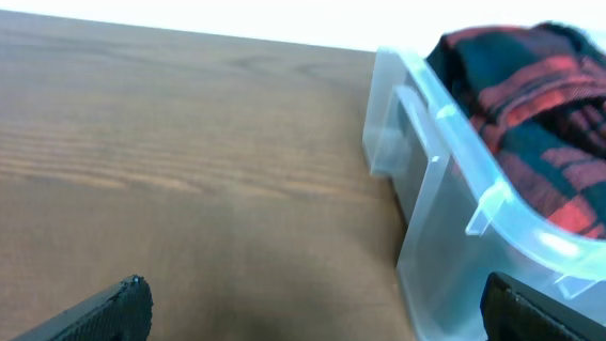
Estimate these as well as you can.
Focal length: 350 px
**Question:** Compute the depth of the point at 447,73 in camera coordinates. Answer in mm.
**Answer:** The point at 447,73 sits about 241 mm away.

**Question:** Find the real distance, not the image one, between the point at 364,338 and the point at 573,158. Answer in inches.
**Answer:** The distance is about 6.0 in.

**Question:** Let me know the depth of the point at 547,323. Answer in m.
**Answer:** 0.068 m from the camera.

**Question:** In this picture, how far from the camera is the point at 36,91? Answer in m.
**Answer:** Roughly 0.376 m.

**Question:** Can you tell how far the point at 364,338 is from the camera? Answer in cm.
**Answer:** Somewhere near 21.6 cm.

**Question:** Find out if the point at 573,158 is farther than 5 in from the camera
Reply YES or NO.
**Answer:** YES

